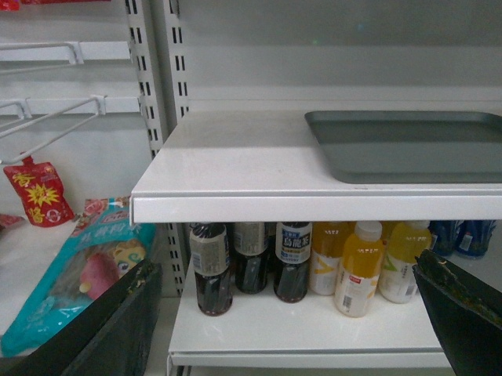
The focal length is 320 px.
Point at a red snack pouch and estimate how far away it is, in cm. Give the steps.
Location: (35, 192)
Edges: (24, 160), (58, 225)
Size in the image = sqrt((58 - 24)^2 + (225 - 160)^2) = 73 px
Physical size ≈ 15.7 cm
Depth = focal length * physical size / size in the image = 320 * 15.7 / 73 = 68.8 cm
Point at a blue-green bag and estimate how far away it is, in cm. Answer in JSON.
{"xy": [87, 267], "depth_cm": 53.7}
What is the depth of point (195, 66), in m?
0.624
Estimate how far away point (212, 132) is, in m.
0.547
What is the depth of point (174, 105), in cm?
69.1
